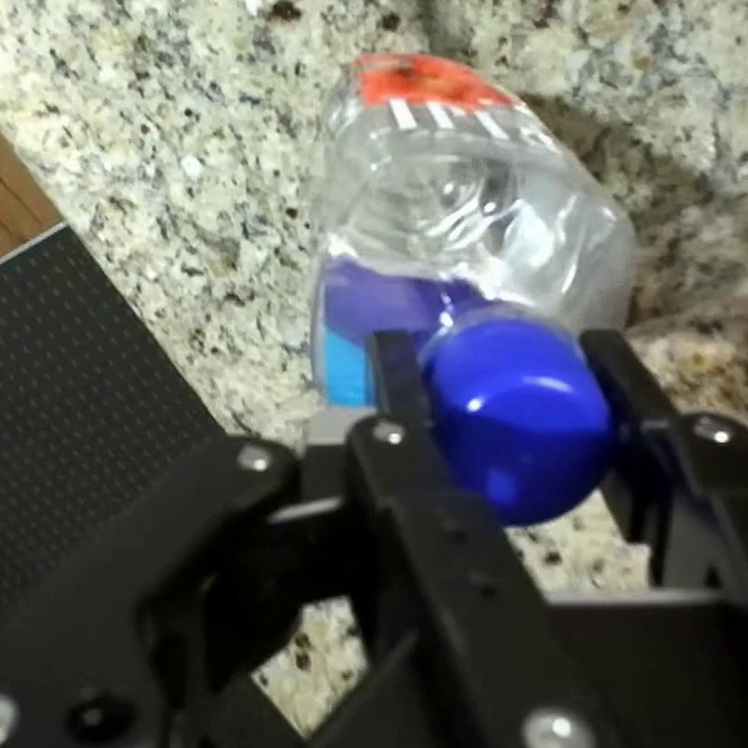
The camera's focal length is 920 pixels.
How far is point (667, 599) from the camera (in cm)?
9.8
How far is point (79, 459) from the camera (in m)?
1.49
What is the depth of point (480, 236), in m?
0.17
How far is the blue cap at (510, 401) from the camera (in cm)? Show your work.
True size ≈ 3.3 cm
Edge pixels: (471, 322), (565, 511)
Size in the image = √((565 − 471)² + (511 − 322)²) = 211 px
Distance from the camera = focal length × true size / size in the image = 920 × 3.3 / 211 = 14.4 cm
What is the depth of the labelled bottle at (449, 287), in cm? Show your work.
True size ≈ 6.3 cm
Edge pixels: (317, 274), (627, 305)
Size in the image = √((627 − 317)² + (305 − 274)²) = 312 px
Distance from the camera = focal length × true size / size in the image = 920 × 6.3 / 312 = 18.6 cm
